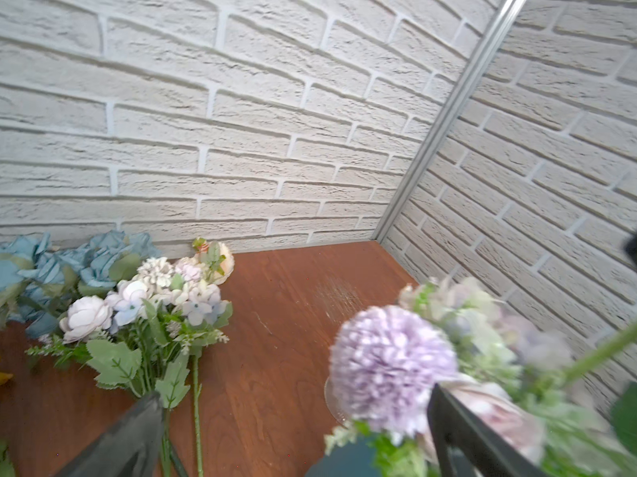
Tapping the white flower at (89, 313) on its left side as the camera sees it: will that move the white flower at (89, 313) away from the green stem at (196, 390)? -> No.
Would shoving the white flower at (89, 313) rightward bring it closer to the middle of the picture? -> Yes.
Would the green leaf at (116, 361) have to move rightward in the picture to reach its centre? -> Yes.
